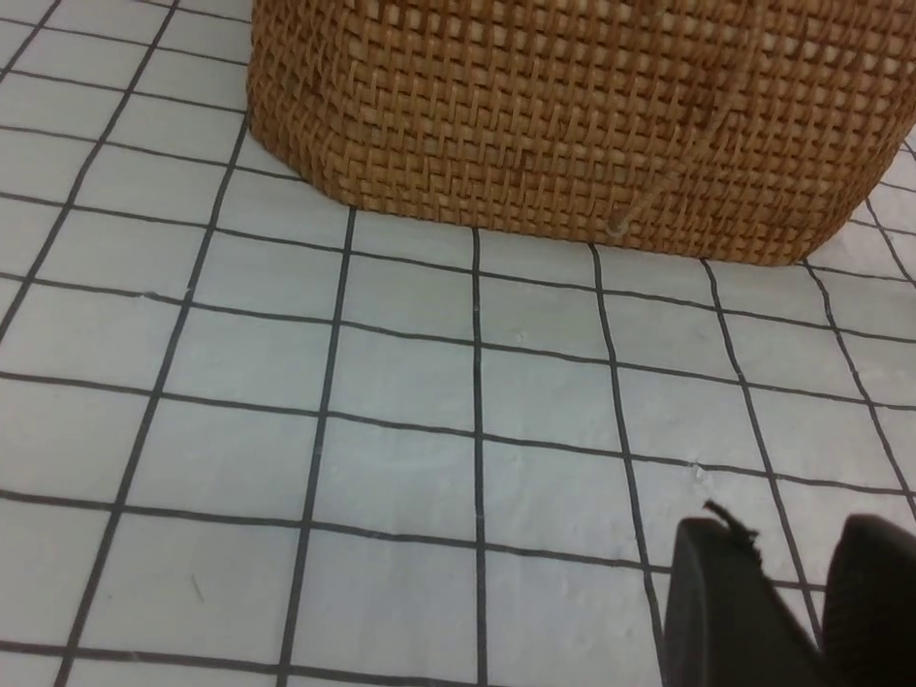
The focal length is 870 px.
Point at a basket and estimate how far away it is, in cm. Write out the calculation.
Location: (595, 115)
Endpoints: (250, 132), (909, 132)
Size in the image = 909 - 250 = 659 px
Real size: about 25.4 cm
Depth = focal length * real size / size in the image = 870 * 25.4 / 659 = 33.5 cm
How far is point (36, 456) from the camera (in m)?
0.231
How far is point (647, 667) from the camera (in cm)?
22.3
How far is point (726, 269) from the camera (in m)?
0.354
